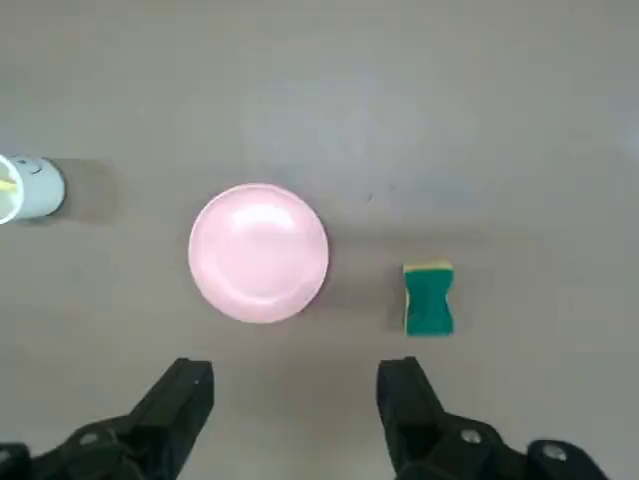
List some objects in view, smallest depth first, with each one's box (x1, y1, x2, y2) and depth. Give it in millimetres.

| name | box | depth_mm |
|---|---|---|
| white cup | [0, 155, 65, 224] | 518 |
| green sponge | [403, 261, 453, 336] | 549 |
| pink plate | [189, 184, 328, 323] | 565 |

